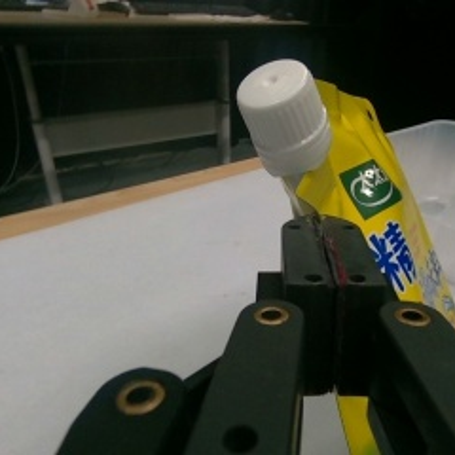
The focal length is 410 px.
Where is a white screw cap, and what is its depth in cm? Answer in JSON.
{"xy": [287, 114], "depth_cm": 11.5}
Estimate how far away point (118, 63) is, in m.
1.58
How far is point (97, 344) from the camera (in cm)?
27.1
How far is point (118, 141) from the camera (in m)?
1.67
